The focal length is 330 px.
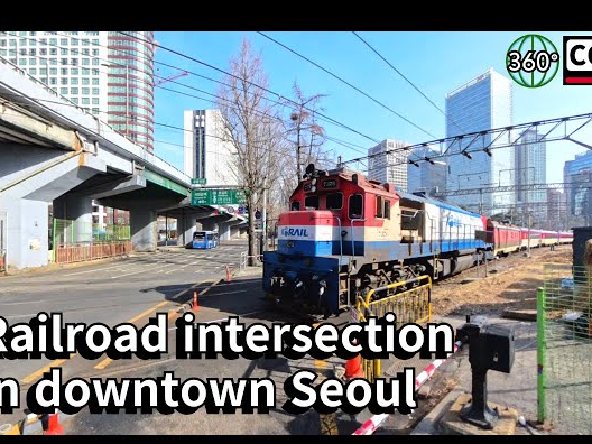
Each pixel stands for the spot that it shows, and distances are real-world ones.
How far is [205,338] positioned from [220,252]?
3243cm

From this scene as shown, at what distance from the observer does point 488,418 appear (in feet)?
10.7

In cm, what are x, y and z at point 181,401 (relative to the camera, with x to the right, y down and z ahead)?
(-147, 232, 430)

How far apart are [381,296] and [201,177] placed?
126 feet

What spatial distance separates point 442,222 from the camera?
40.4ft

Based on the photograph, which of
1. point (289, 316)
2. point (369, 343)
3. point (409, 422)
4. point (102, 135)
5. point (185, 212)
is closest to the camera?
point (409, 422)

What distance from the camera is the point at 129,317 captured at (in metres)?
8.70

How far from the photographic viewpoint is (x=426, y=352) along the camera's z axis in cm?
515

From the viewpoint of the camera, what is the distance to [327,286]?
7456 mm

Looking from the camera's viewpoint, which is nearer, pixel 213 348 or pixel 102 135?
pixel 213 348

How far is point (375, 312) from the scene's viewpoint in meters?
5.93

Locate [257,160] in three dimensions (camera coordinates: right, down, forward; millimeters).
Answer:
(-2530, -4062, 22508)

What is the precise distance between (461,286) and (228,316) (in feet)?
29.0

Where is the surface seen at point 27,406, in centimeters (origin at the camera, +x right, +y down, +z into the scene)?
(-343, 237, 442)

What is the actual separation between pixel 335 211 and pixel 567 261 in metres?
20.7

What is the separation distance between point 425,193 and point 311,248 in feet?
24.9

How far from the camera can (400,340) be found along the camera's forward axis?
4571 mm

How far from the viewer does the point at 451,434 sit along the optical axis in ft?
10.5

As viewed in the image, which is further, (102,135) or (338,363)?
(102,135)

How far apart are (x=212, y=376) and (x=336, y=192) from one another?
5.27m

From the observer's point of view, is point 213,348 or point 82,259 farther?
point 82,259

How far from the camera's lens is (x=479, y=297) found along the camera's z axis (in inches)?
392

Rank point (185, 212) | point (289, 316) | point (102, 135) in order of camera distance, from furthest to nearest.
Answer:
1. point (185, 212)
2. point (102, 135)
3. point (289, 316)
